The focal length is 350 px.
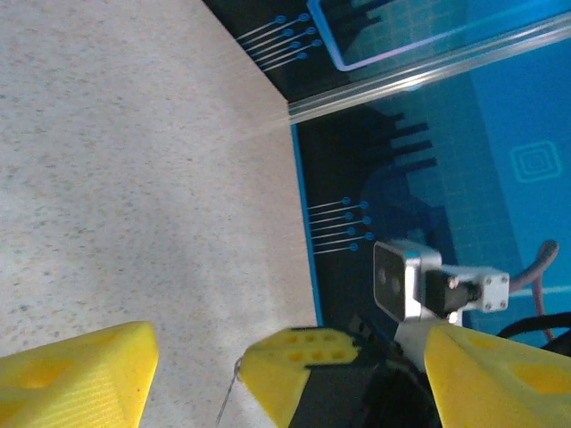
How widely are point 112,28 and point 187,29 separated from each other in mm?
156

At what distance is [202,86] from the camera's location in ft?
1.602

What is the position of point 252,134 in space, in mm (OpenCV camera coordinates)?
(-59, -140, 615)

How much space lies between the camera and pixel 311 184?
0.866 m

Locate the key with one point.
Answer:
(227,397)

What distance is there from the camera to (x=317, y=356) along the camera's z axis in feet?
0.631

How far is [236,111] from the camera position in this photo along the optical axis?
0.574m

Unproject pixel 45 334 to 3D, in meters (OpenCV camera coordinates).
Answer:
(-0.161, 0.081, 0.230)

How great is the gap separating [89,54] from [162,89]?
9.7 centimetres

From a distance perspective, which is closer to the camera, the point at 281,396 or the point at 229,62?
the point at 281,396

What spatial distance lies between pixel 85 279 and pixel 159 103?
0.215 m

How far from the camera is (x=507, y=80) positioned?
72.7 cm

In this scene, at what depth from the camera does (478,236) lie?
699mm

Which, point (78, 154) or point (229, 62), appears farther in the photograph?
point (229, 62)

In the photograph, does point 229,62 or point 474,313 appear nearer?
point 229,62

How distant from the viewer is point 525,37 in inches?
27.44

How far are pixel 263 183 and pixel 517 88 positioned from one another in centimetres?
57.1

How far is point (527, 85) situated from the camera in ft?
2.328
